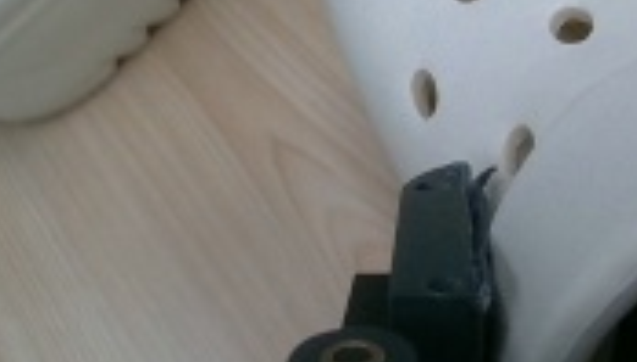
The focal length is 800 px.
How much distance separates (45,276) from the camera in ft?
0.903

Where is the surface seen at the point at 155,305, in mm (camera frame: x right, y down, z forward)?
(-47, 37, 250)

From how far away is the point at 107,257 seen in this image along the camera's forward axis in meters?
0.266

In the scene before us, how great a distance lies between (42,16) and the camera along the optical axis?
262mm

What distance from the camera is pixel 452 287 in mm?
79

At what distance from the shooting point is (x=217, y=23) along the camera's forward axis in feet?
0.908

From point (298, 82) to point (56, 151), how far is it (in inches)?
3.69

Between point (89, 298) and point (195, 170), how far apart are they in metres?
0.052

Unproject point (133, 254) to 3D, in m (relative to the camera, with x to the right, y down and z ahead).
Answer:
(-0.056, 0.023, 0.261)

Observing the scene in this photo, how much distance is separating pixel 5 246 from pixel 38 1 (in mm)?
85

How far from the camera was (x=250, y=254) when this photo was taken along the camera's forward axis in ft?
0.786

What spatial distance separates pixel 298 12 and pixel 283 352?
109mm

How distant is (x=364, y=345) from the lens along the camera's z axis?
0.243ft

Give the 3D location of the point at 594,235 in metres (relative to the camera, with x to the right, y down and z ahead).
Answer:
(0.027, 0.005, 0.075)

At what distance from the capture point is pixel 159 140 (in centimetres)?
27.2

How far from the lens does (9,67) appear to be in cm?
27.1
